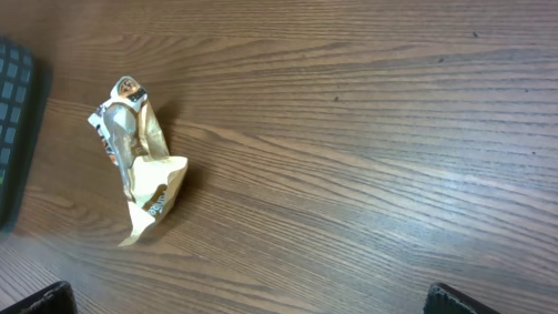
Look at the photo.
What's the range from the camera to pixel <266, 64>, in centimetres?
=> About 44.9 cm.
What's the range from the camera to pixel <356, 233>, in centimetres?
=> About 36.8 cm.
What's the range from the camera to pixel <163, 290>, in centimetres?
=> About 45.3 cm.
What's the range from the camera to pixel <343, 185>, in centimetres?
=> About 38.2 cm.
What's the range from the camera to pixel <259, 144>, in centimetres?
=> About 43.2 cm.
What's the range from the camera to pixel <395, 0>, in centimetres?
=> About 39.6 cm.
